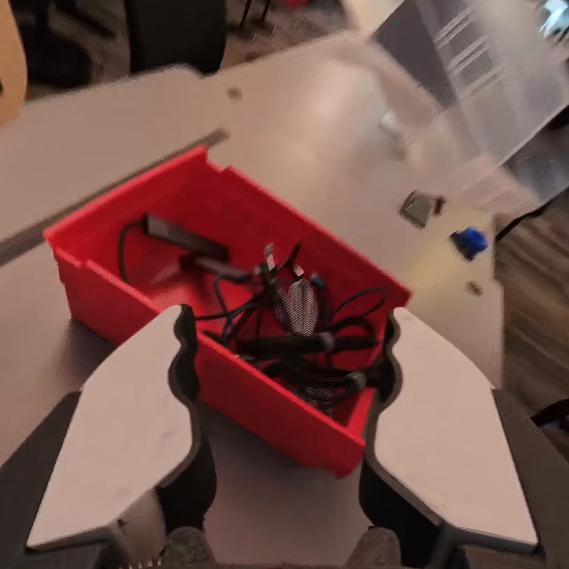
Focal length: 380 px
The distance from the camera to the surface at (434, 171) comes out to 30.4 centimetres.
The depth of the dark hub at (178, 232) is 40.5 centimetres.
The red bin at (275, 424) and the surface at (31, 50) differ in depth, and the closer of them is the red bin at (275, 424).
The distance from the camera to the surface at (120, 285) is 27.1 centimetres.
